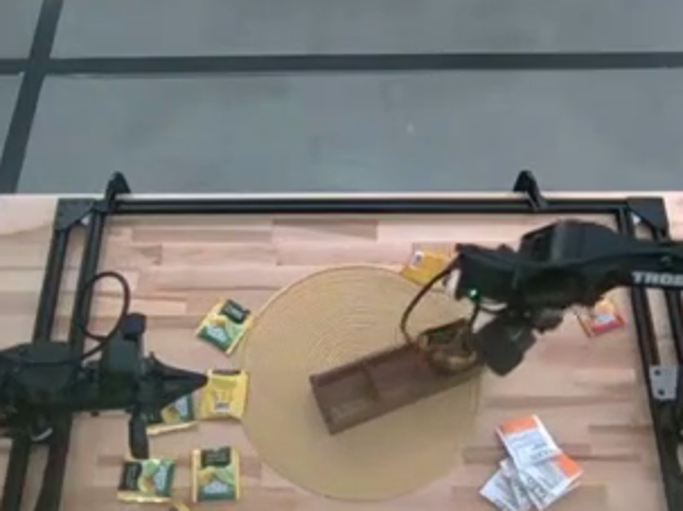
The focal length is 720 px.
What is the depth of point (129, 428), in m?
0.854
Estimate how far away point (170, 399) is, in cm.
92.3
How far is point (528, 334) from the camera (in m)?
0.893
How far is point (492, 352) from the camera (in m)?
0.880
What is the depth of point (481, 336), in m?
0.885
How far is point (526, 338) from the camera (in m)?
0.892
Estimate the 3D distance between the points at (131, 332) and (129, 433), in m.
0.137
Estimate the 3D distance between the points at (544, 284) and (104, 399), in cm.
53.5
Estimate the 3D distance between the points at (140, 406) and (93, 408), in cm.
5.8
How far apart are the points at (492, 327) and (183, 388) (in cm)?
39.5
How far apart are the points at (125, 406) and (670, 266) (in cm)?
64.0
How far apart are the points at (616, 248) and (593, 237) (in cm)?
2.4
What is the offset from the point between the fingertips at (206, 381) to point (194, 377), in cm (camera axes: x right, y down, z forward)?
-1.3, -0.7, -0.8
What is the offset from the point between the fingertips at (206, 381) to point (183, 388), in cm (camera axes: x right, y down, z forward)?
-2.5, 0.6, -2.2
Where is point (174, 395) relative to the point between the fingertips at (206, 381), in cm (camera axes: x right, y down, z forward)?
-3.8, 1.6, -1.3
